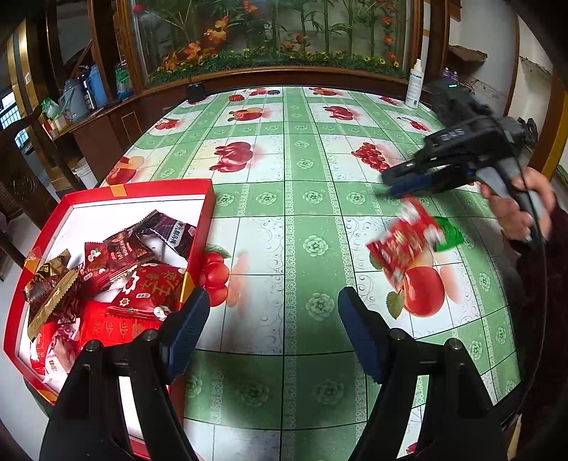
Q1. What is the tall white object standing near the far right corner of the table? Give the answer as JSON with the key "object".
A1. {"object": "bottle"}

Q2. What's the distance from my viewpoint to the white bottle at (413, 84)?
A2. 447 millimeters.

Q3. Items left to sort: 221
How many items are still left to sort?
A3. There are 221 items left to sort.

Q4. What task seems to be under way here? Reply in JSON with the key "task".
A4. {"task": "sorting wrapped snacks between the table and a box"}

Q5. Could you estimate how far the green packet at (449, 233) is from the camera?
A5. 185 millimeters.

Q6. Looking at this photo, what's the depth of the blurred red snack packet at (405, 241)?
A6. 192 millimeters.

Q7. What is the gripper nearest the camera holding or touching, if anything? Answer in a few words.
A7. Nothing; its fingers are open

